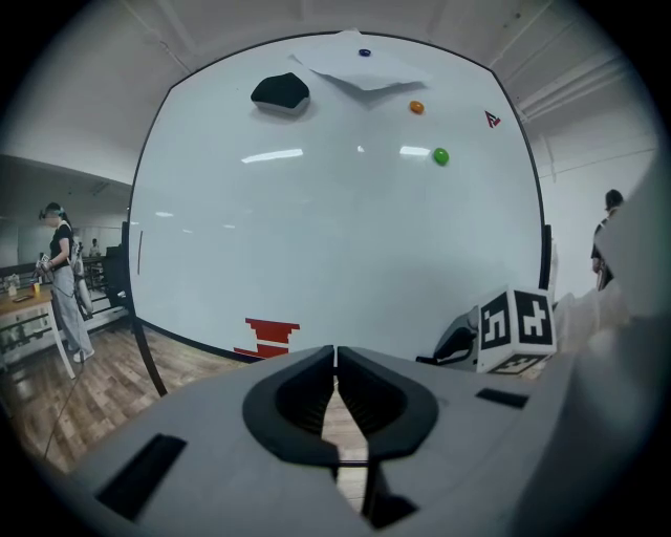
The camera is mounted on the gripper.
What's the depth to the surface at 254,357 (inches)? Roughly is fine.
It's 11 inches away.

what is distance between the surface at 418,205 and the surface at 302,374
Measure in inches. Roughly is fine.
Roughly 11 inches.

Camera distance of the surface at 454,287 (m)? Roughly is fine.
About 0.24 meters.

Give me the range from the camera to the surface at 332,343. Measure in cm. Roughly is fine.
About 26 centimeters from the camera.

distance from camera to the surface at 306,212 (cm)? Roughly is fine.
I'd say 24 centimeters.

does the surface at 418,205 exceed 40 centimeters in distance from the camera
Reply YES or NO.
NO.

